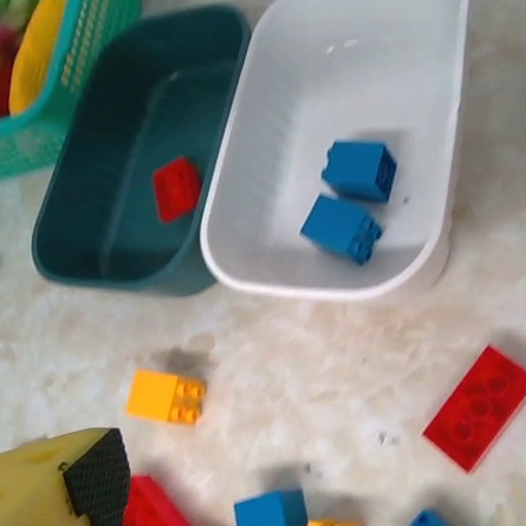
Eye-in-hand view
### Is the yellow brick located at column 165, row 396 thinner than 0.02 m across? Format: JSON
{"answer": false}

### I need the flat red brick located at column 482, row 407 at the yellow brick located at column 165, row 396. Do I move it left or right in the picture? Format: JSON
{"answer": "left"}

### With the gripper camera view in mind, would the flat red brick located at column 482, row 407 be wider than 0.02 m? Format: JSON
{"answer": true}

